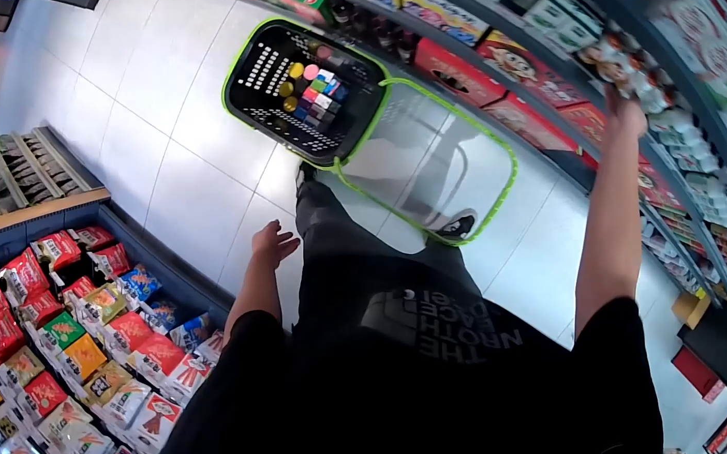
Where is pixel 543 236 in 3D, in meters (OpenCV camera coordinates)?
(0.847, 0.056, 1.330)

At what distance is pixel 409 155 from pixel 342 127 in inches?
11.40

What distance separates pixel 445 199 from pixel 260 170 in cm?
96.5

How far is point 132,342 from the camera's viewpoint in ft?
3.526

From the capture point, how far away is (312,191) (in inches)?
45.54

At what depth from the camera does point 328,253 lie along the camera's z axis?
634mm

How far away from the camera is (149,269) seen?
1.382m

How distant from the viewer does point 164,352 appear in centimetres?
110.8

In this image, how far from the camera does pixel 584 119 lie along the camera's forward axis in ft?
2.183

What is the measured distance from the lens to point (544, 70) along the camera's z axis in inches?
22.21

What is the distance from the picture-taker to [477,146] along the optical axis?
124.4cm

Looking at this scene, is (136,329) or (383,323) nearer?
(383,323)

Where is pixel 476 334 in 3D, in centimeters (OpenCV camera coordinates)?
(12.1, 11.8, 31.6)

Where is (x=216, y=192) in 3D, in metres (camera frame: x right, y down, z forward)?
(-0.799, -0.177, 1.591)

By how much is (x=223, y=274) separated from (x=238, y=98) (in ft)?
3.051

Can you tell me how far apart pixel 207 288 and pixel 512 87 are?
163.3 centimetres

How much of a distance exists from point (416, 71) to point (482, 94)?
0.307 meters

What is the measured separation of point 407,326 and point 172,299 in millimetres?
1607

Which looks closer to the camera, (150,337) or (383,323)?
(383,323)

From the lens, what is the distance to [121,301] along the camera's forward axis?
1.156 metres
